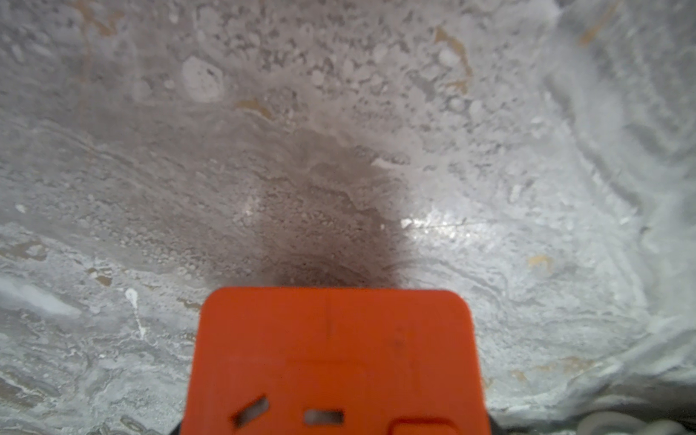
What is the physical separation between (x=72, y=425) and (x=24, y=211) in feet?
0.486

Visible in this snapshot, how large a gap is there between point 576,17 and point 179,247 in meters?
0.126

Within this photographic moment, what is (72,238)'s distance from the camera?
9.4 cm

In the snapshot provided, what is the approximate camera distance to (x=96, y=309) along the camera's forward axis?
11.2 centimetres

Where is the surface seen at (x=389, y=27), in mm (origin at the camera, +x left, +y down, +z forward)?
(-10, -42, 67)

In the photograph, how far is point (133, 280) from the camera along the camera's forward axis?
104 millimetres

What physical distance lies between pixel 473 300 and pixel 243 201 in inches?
3.66

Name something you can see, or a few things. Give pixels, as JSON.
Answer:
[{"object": "plug", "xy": [334, 372]}]

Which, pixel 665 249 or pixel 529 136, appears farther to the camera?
pixel 665 249

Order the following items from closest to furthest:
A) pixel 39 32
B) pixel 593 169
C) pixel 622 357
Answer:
pixel 39 32, pixel 593 169, pixel 622 357

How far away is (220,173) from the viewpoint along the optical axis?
0.275 feet

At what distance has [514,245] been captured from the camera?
10.2 cm

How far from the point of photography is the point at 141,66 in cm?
6.8

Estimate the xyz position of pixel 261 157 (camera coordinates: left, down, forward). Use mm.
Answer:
(25, -16, 82)

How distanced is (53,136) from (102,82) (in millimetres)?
24

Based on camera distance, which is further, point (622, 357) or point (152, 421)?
point (152, 421)

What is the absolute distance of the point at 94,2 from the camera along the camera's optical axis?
0.200 ft

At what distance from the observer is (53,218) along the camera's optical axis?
0.293 feet
